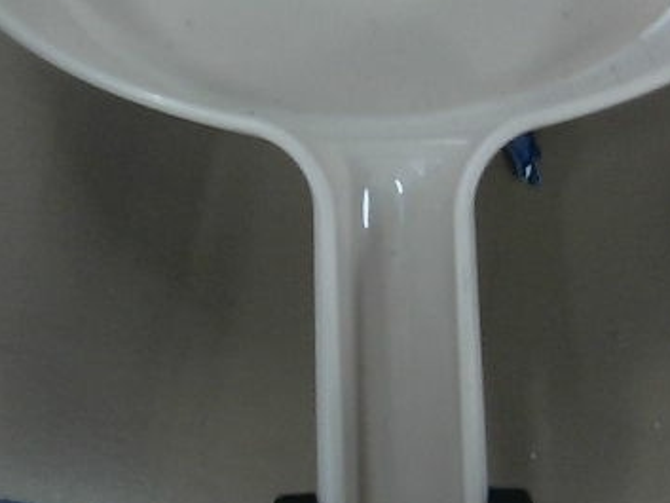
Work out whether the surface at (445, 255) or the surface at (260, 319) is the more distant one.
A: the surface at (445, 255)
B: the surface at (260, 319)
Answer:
B
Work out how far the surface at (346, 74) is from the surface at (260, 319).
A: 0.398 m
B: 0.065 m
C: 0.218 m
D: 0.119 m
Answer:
B
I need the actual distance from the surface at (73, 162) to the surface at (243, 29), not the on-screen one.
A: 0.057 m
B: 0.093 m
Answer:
A
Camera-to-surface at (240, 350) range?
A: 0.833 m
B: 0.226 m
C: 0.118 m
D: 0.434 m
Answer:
B
